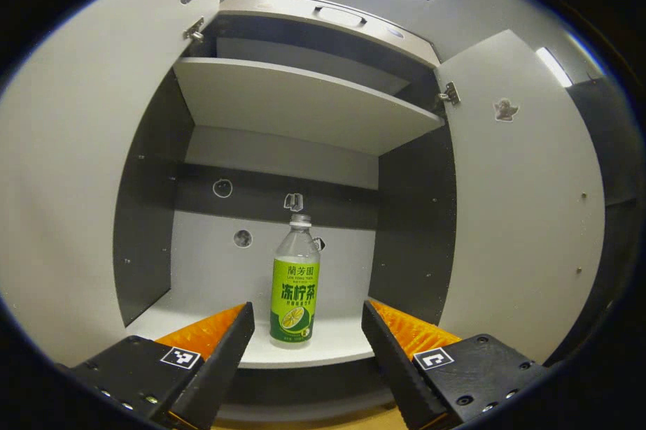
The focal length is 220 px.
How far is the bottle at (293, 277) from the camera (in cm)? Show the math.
Real span ≈ 5.2 cm
Edge pixels: (273, 277), (317, 279)
Span in pixels = √((317 − 273)² + (279 − 277)²) = 44 px
Depth = focal length × real span / span in pixels = 220 × 5.2 / 44 = 26.0 cm
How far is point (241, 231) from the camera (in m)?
0.443
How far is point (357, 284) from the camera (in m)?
0.515
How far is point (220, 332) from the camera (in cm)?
10.1
